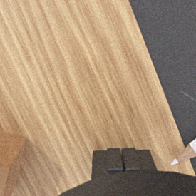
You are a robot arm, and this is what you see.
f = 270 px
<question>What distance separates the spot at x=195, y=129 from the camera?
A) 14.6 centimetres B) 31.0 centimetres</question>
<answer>A</answer>
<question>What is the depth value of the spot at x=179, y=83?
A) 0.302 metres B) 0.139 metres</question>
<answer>B</answer>
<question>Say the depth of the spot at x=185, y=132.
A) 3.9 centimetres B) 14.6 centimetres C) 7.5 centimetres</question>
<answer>B</answer>
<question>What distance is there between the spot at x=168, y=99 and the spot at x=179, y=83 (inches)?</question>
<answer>0.4 inches</answer>
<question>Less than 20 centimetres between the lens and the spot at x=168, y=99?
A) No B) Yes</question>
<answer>B</answer>
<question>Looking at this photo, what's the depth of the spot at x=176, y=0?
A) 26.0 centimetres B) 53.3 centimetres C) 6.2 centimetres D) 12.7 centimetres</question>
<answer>D</answer>
